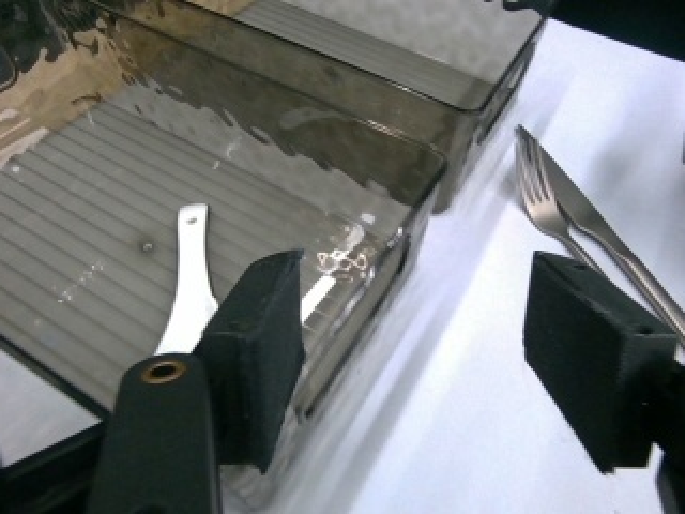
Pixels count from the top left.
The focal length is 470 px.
camera depth of the white spoon @ (193, 279)	0.237 meters
camera-nearest of point (144, 174) and point (146, 380)	point (146, 380)
depth at point (495, 93)	0.238 meters
